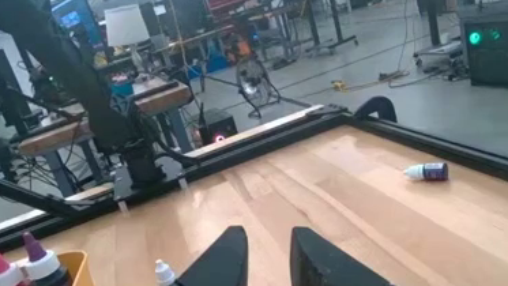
1. What side-to-side motion aligns the claw with the cap seen at (6, 277)? Roughly is fine. Answer in a sentence.
Seen from the wrist camera, the cap seen at (6, 277) is offset from the fingertips by 8 inches to the left.
2. What is the forward (approach-axis) distance from the jaw tips to the cap seen at (6, 277)? Roughly is fine. Answer in a sentence.
The remaining forward travel before the fingers are even with the cap seen at (6, 277) is 9 inches.
3. In this camera frame, is the cap seen at (6, 277) above or below where the gripper is pointing, i.e. should it move up or down? Answer in a sentence.
The gripper, to aim squarely at the cap seen at (6, 277), must move in the image down.
